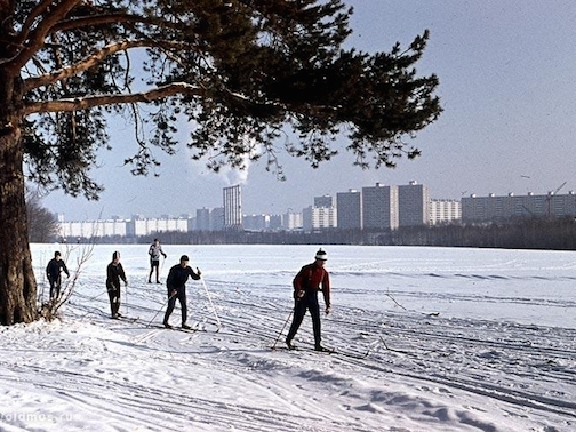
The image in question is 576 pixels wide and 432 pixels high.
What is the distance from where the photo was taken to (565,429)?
20.4ft

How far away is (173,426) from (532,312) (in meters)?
12.5

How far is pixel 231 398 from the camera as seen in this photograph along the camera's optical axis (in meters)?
7.32

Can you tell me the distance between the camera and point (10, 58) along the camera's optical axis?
11.6 metres

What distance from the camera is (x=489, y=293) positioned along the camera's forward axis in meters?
21.1

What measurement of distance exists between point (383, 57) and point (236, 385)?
6.32 meters

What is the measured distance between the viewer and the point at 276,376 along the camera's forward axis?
8686mm

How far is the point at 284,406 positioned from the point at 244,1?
22.0 feet

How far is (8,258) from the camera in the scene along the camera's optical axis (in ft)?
40.6

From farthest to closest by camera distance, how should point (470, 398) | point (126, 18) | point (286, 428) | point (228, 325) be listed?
point (228, 325)
point (126, 18)
point (470, 398)
point (286, 428)

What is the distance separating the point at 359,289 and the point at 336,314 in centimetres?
669

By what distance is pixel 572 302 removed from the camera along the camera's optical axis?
18.4 m

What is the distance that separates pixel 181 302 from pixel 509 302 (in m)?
9.89

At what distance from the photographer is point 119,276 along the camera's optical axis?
16.0 metres

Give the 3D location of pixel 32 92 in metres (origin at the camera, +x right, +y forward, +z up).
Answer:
(-5.91, 14.65, 2.87)

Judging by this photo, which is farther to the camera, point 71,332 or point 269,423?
point 71,332

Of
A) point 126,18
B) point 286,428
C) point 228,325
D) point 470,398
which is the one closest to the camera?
point 286,428

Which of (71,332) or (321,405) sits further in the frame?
(71,332)

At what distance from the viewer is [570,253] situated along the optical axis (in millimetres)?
45507

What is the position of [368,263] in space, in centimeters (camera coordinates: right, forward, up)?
(449, 3559, -265)

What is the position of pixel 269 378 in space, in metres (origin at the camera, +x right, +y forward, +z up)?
(-0.25, 8.54, -2.19)

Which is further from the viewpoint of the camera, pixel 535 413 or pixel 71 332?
pixel 71 332

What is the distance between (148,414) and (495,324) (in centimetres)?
979
